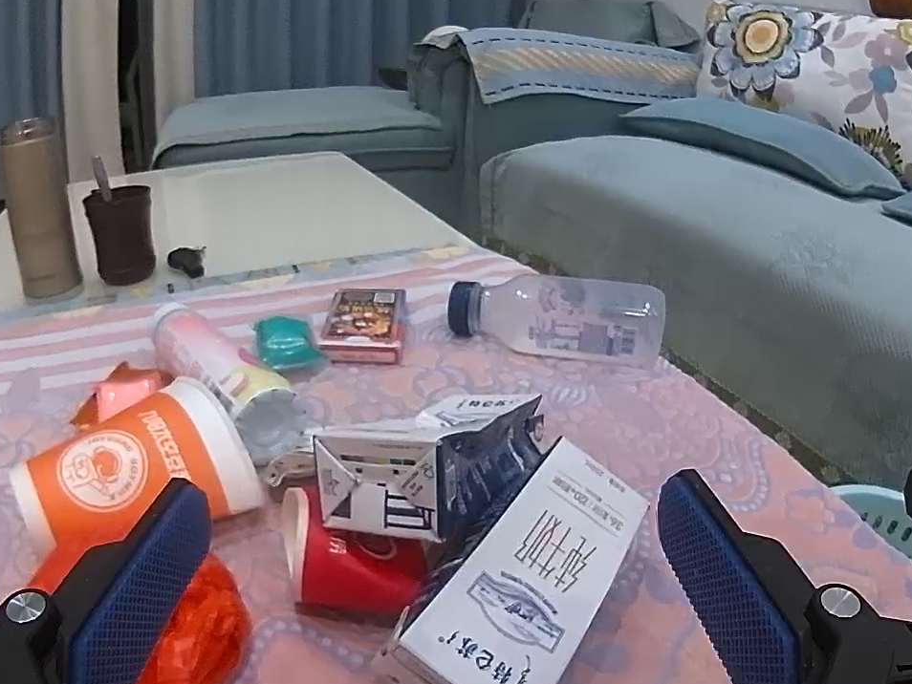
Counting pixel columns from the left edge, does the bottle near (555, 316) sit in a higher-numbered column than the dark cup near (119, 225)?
yes
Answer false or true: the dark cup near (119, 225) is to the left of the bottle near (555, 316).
true
